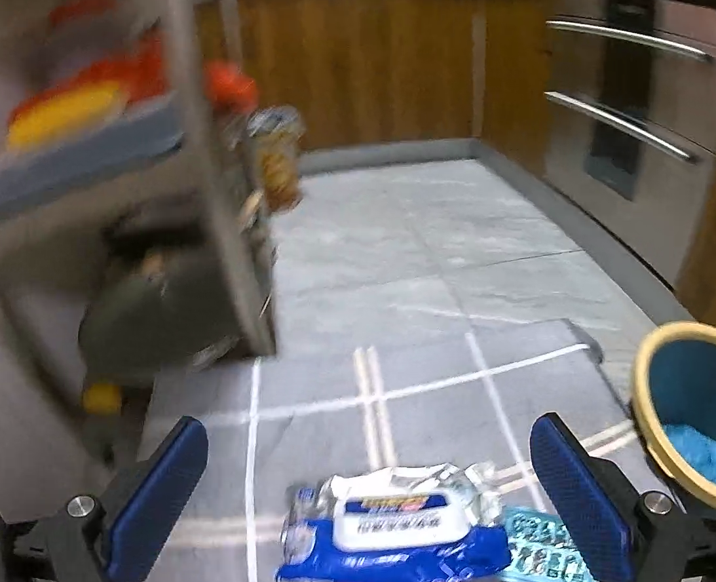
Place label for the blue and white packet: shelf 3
1. Camera-wise, the grey mat at [318, 405] or the spot at [428, 220], which is closer?
the grey mat at [318, 405]
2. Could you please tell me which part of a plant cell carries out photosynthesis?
Photosynthesis takes place in the chloroplasts.
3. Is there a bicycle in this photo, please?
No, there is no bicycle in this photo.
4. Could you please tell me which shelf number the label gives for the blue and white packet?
The label gives shelf 3.
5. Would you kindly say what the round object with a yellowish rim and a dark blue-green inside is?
It looks like an open bin or bucket.
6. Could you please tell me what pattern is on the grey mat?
Pale crossing stripes
